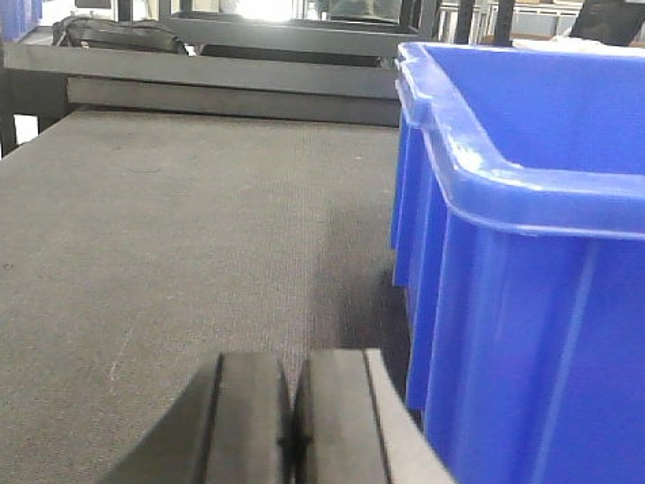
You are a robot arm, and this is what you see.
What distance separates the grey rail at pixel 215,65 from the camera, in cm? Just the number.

94.0

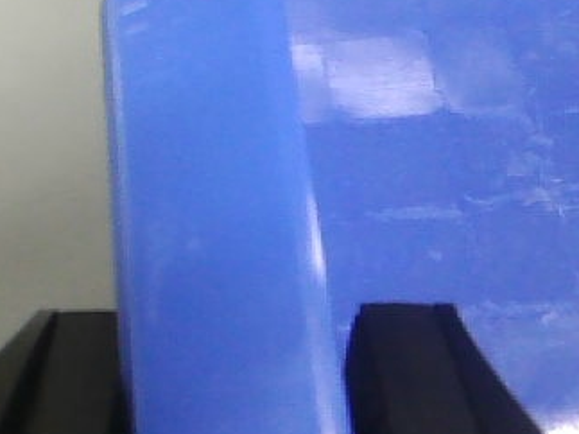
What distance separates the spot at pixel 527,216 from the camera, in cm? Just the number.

28.4

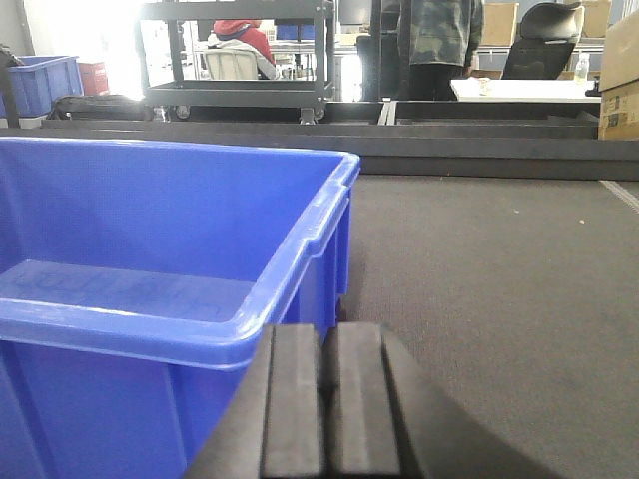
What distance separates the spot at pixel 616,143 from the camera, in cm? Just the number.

98.1

